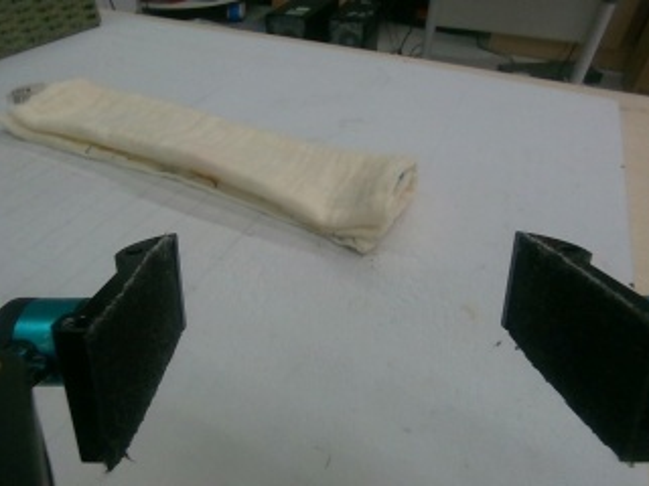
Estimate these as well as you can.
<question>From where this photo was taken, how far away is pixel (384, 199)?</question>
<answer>Around 22.5 cm.</answer>
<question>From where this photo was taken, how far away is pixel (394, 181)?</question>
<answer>Around 23.6 cm.</answer>
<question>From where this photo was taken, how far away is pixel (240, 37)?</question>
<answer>Around 51.6 cm.</answer>
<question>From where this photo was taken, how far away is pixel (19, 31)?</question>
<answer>Around 45.6 cm.</answer>
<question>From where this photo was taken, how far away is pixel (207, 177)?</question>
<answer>Around 27.0 cm.</answer>
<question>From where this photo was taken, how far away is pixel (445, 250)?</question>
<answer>Around 24.6 cm.</answer>
